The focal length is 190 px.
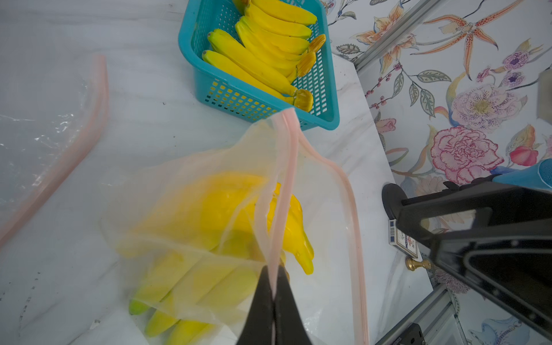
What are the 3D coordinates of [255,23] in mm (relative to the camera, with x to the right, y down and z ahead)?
(-37, -275, 393)

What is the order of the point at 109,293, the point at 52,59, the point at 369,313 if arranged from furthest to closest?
the point at 369,313
the point at 52,59
the point at 109,293

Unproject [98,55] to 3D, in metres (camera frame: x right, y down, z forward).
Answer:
(-0.238, -0.142, 0.262)

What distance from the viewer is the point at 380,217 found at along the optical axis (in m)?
0.491

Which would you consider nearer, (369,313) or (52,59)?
(52,59)

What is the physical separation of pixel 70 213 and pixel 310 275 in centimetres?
33.0

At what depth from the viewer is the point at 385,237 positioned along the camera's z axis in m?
0.476

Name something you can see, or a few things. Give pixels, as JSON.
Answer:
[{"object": "bag", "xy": [206, 191]}]

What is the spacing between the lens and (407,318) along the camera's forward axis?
0.426 m

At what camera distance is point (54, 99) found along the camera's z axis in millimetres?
223

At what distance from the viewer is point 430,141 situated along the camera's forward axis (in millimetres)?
587

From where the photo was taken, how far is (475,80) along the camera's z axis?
50.6 cm

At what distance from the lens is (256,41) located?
1.237ft

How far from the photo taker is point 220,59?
280 millimetres

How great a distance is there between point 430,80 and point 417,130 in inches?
5.53

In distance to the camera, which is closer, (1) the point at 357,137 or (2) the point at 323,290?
(2) the point at 323,290

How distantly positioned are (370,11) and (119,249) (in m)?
0.785

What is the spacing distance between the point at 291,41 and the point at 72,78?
1.242 feet
